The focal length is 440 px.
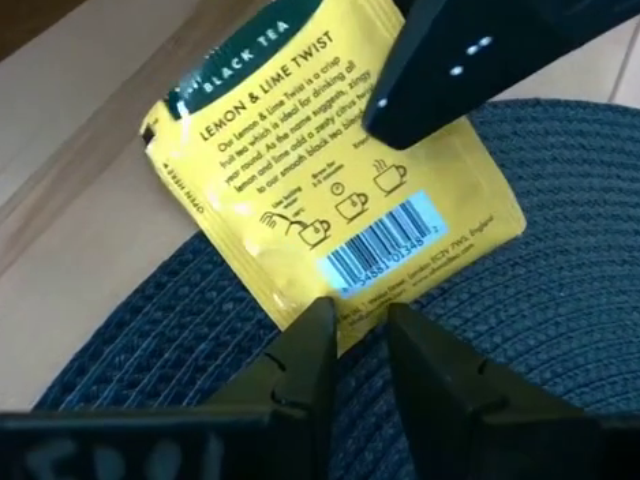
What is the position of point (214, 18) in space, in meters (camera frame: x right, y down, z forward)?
(-0.031, -0.065, 0.129)

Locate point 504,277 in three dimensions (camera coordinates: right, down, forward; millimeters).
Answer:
(52, 11, 124)

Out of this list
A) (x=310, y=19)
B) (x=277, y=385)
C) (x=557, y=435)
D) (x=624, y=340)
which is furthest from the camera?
(x=624, y=340)

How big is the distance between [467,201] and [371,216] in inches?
0.88

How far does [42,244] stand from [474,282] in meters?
0.109

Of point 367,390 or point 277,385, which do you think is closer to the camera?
point 277,385

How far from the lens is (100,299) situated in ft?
0.332

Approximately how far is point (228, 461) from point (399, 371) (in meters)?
0.062

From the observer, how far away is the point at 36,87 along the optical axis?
0.366 feet

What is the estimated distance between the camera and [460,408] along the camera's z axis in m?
0.063

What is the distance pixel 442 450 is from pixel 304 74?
0.076 meters

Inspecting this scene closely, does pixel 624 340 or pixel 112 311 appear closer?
pixel 112 311

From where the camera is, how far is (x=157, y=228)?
109 millimetres

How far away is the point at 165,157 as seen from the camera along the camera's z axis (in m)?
0.099

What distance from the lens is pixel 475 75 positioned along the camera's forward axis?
8.0 cm

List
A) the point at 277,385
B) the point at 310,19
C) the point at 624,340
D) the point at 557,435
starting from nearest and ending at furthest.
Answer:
the point at 557,435
the point at 277,385
the point at 310,19
the point at 624,340

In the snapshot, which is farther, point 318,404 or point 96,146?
point 96,146

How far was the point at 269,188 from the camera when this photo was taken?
98 mm

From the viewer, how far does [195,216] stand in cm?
10.1

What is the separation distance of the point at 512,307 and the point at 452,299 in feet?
0.061

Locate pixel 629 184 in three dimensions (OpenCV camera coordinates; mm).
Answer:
(104, -19, 145)

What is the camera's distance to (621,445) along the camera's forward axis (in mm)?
36

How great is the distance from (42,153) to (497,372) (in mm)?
111
